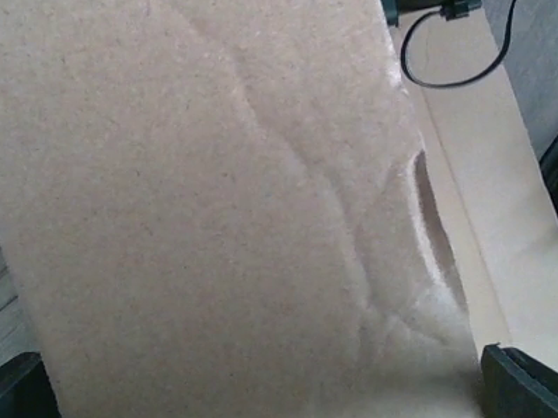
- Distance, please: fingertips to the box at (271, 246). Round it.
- About 0.03 metres.
